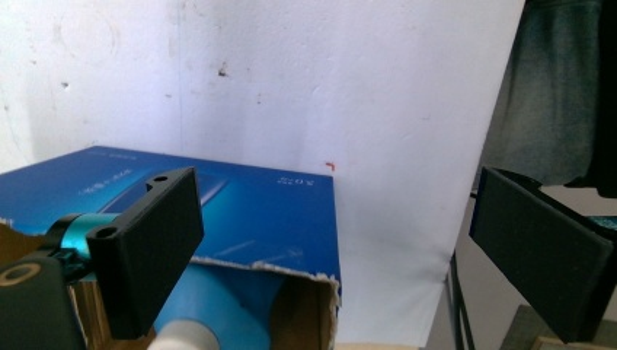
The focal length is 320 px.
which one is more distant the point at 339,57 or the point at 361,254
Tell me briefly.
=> The point at 361,254, I'd say.
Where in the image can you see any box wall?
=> 248,212
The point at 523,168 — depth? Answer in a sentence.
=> It's 0.408m away.
